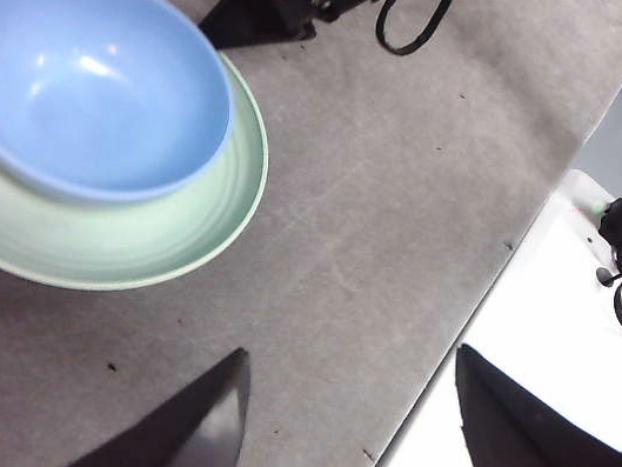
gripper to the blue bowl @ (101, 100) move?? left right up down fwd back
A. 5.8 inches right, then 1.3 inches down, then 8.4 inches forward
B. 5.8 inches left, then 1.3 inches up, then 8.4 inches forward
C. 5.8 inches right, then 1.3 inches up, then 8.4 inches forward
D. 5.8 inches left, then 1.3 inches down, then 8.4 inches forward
B
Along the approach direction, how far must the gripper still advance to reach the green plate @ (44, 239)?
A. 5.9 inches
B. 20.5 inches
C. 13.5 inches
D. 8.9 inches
A
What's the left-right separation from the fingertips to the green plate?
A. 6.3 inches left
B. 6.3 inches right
A
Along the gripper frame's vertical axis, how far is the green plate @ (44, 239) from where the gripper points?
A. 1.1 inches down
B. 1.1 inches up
A
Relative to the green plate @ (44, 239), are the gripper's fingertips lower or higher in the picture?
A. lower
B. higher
A
